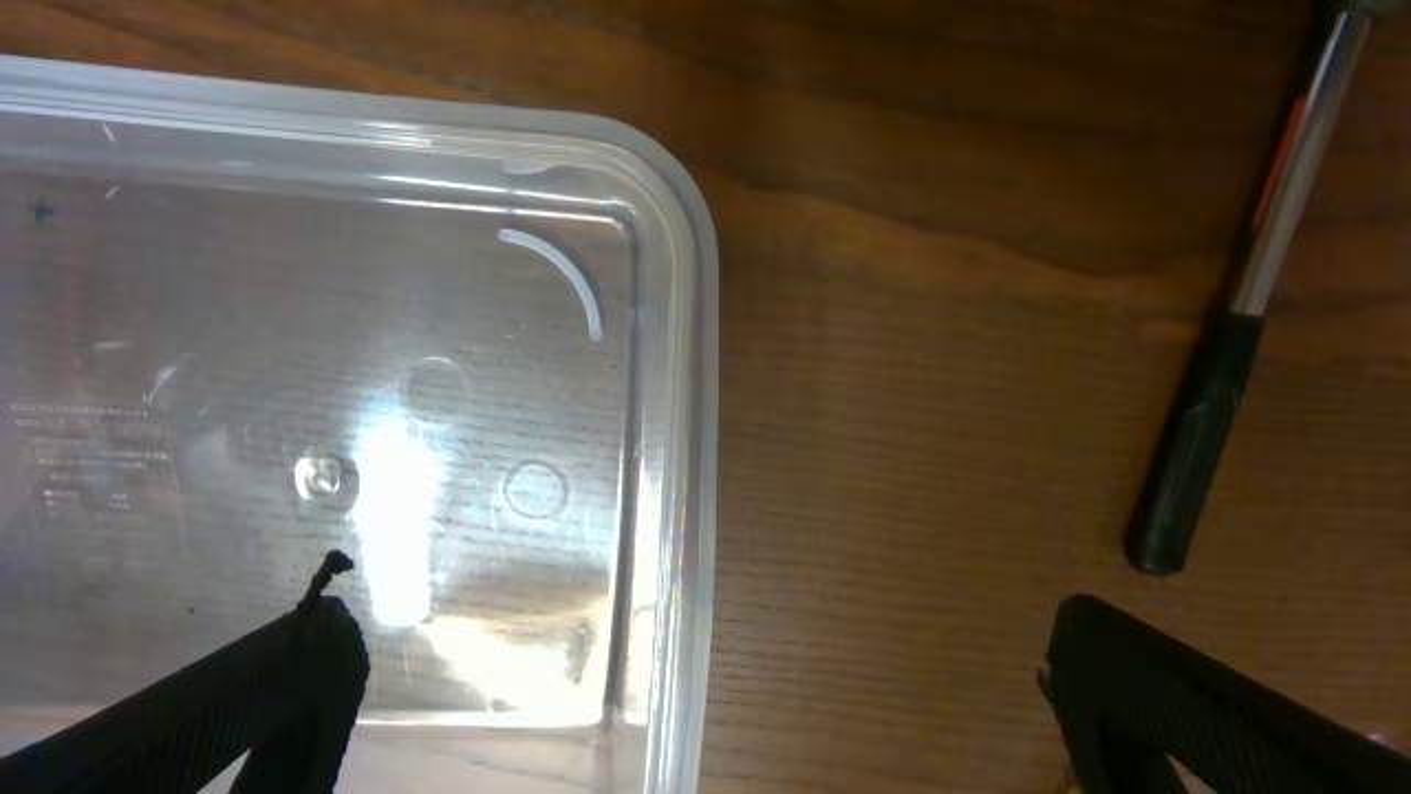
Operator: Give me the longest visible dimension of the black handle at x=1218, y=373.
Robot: 8.1 cm.
